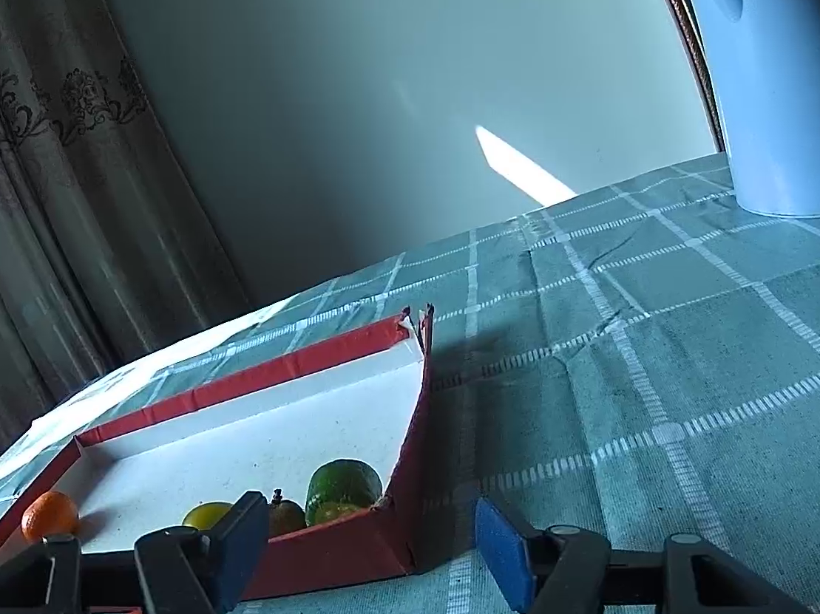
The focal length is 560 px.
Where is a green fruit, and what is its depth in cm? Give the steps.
Position in the image: (343, 487)
Opposite edges: (306, 499), (377, 475)
Size in pixels = √((377 − 306)² + (499 − 475)²) = 75 px
Real size ≈ 3.1 cm
Depth = focal length × real size / size in pixels = 560 × 3.1 / 75 = 23.1 cm
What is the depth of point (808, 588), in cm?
11.1
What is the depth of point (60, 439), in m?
0.583
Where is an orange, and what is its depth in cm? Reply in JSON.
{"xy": [52, 513], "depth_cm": 32.1}
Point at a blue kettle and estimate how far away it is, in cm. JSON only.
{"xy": [799, 130], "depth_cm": 28.5}
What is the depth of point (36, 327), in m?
0.950
